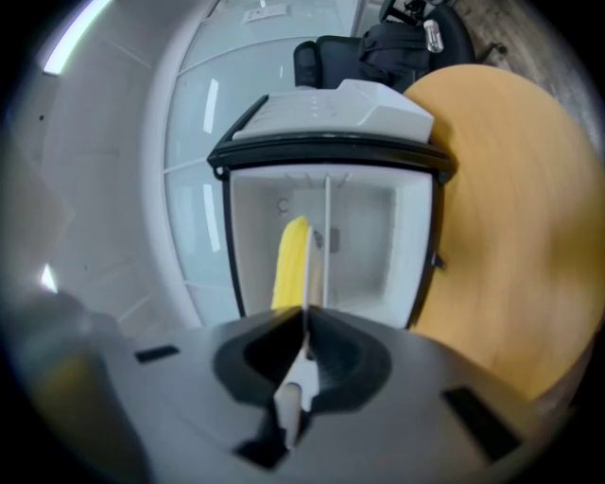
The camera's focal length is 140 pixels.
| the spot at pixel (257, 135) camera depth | 20 centimetres |
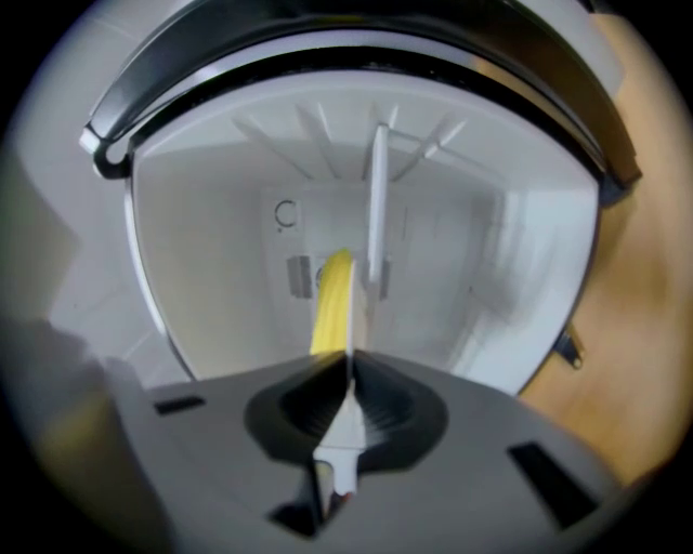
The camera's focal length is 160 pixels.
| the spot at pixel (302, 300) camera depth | 31 centimetres |
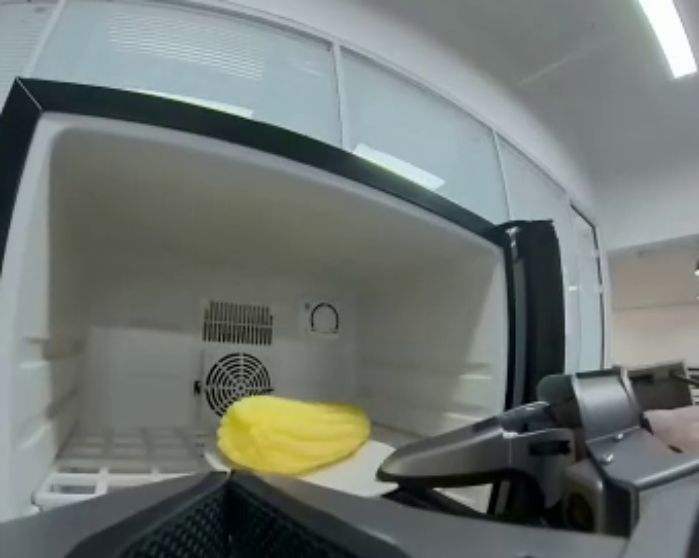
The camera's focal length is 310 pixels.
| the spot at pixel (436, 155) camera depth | 141 centimetres |
